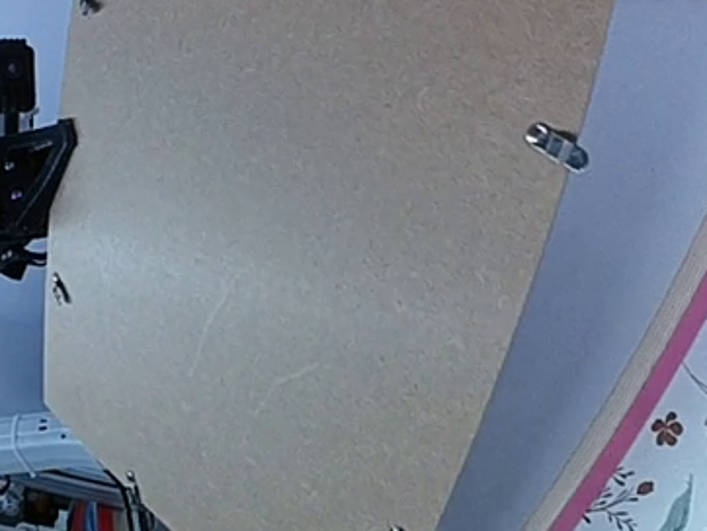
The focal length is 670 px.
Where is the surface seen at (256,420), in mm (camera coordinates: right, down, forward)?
(-46, 74, 310)

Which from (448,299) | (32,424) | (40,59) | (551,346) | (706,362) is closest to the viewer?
(448,299)

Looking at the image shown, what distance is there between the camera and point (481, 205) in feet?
0.741

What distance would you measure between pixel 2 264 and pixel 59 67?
0.327m

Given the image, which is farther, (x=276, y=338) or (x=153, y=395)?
(x=153, y=395)

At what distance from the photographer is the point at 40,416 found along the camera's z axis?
62.3cm

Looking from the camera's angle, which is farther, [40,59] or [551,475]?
[40,59]

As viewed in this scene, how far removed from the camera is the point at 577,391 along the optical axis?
342 millimetres

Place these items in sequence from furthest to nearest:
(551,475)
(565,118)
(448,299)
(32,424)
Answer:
(32,424) > (551,475) > (448,299) > (565,118)

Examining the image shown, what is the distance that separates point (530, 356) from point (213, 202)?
20.4 cm

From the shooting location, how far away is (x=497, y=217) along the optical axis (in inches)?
8.81

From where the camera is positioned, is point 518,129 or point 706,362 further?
point 706,362

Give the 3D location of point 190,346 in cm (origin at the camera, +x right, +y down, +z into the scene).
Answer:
(-8.2, 4.1, 32.9)

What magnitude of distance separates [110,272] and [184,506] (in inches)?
5.64

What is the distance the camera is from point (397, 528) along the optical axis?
0.271 m

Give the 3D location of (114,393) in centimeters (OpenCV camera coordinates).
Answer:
(-14.5, 7.9, 38.4)

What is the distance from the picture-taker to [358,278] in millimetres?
261

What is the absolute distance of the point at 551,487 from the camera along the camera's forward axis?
1.097 ft

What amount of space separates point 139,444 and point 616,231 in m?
0.302

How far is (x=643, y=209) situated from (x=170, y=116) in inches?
9.88

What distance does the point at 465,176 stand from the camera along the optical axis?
8.96 inches

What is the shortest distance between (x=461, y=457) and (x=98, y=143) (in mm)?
255

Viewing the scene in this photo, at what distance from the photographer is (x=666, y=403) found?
0.949 ft
